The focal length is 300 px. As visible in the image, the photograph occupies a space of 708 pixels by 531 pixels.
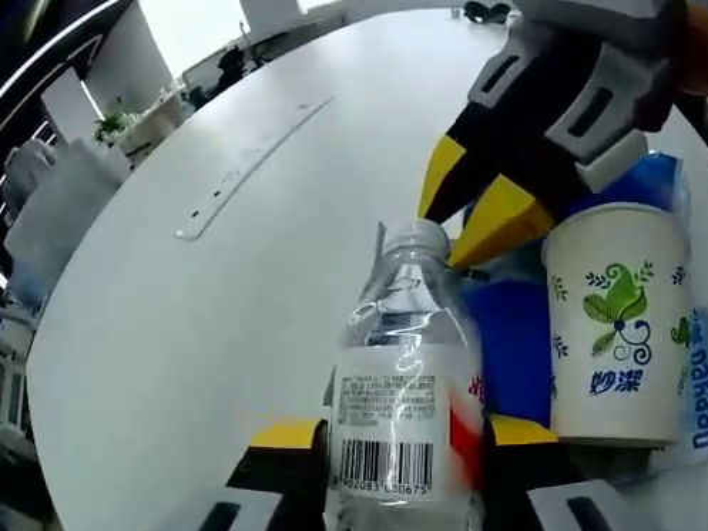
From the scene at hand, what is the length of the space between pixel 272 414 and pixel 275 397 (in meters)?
0.010

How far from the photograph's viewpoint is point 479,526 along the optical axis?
60 millimetres

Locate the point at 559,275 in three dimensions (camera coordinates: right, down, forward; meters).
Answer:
(0.077, 0.002, 0.095)

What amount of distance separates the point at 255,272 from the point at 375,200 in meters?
0.105

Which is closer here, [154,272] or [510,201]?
[510,201]

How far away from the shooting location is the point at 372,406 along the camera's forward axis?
3.26 inches

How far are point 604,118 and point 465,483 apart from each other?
0.427 feet

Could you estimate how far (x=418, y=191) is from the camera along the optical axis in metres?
0.219

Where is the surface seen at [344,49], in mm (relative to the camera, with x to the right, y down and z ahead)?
(-49, -596, 674)

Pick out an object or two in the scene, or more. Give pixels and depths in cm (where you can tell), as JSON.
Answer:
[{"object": "clear water bottle", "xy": [408, 413]}, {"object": "blue packet", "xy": [514, 350], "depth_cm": 12.0}, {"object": "white paper cup", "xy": [617, 319], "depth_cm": 6.4}, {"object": "white table", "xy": [194, 315], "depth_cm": 21.3}, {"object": "long white strip", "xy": [252, 164], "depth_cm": 33.3}]

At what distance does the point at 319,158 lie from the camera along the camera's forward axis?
0.290 meters

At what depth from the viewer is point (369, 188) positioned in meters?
0.236

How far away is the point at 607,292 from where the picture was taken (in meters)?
0.071

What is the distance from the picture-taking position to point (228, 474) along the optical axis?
5.20 inches

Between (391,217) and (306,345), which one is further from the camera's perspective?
(391,217)

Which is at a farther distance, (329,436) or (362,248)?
(362,248)

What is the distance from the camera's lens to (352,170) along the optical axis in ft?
0.852

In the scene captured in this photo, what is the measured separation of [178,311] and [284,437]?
185 millimetres
